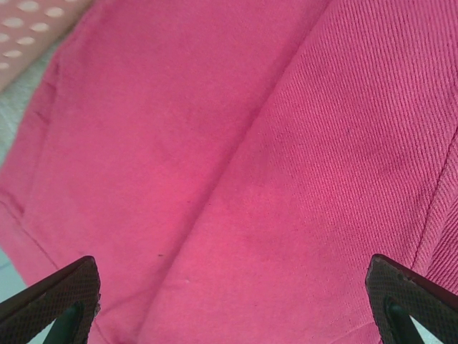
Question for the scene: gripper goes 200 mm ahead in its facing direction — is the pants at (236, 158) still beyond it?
no
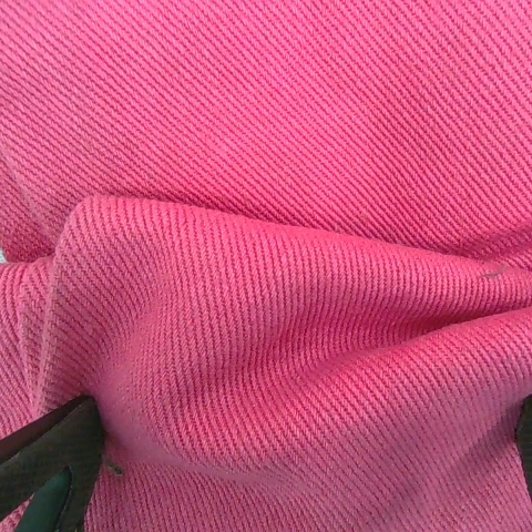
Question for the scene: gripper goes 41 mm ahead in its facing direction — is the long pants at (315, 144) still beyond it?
no
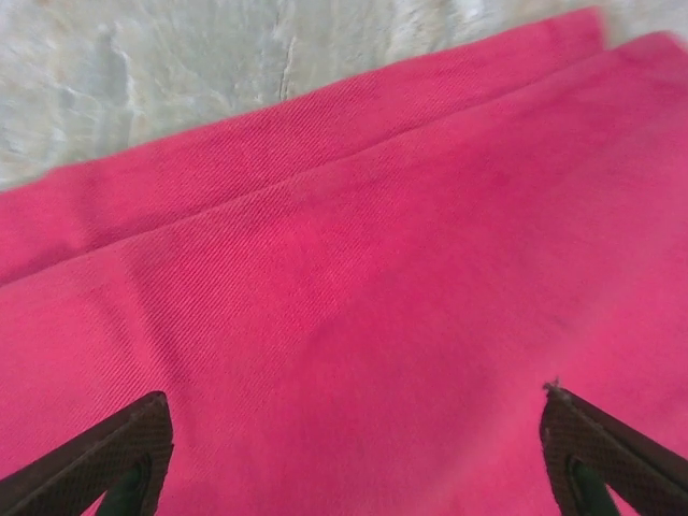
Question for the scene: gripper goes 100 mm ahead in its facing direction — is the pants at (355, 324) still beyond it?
no
